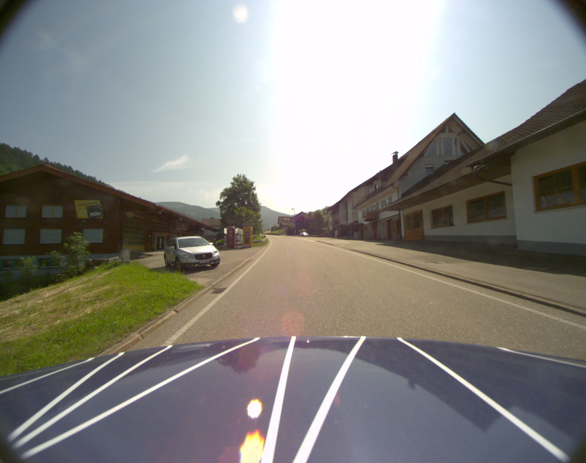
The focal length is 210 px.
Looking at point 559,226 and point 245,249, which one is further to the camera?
point 245,249

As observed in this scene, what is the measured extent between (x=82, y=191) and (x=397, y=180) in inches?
1298

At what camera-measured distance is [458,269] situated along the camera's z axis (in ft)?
25.1

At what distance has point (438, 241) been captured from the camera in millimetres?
15771

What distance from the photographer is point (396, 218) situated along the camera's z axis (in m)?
22.1

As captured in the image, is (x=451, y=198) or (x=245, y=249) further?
(x=245, y=249)

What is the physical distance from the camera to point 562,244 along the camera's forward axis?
7.52 m

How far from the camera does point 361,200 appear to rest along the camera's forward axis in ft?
111

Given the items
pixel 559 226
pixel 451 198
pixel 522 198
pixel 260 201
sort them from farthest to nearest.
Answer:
pixel 260 201
pixel 451 198
pixel 522 198
pixel 559 226

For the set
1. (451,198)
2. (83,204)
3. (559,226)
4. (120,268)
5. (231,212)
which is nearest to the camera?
(559,226)

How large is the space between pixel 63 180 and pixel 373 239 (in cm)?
3652

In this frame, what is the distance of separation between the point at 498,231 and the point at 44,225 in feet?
125

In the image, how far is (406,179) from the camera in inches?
828

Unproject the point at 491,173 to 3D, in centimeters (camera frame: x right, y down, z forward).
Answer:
(933, -287, 973)

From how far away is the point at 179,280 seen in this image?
22.4ft

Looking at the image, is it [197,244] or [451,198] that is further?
[451,198]

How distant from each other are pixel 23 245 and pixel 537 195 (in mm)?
39365

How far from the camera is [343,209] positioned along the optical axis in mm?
47600

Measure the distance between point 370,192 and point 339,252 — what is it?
59.0 feet

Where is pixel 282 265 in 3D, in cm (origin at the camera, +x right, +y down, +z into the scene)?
(-62, 162, 1057)

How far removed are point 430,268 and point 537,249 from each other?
4575 mm

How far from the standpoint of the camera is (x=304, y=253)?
15.8 metres

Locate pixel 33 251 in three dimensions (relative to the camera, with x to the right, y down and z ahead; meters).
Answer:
(-26.44, 1.78, 20.88)
